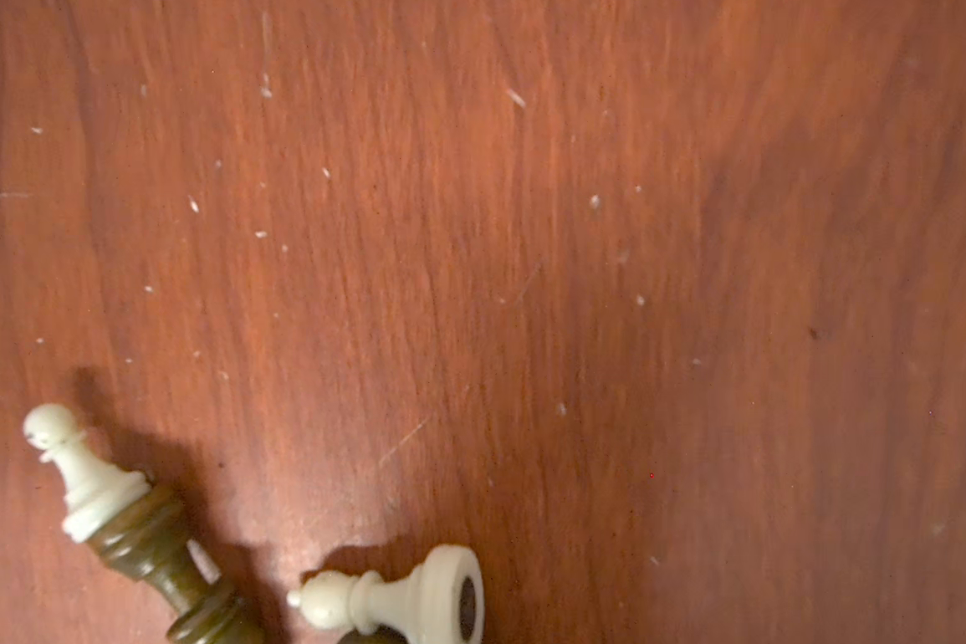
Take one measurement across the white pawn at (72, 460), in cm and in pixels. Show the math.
Real size ≈ 2.5 cm
Opposite edges: (32, 409), (114, 515)
Size in pixels = √((114 − 32)² + (515 − 409)²) = 134 px
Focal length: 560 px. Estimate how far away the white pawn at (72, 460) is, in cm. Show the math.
Depth = focal length × real size ÷ size in pixels = 560 × 2.5 ÷ 134 = 10.4 cm
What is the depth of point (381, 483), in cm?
10.5
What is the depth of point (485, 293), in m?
0.096
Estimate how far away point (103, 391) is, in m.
0.112
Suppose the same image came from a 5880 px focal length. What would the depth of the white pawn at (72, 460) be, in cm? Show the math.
Depth = focal length × real size ÷ size in pixels = 5880 × 2.5 ÷ 134 = 109.7 cm
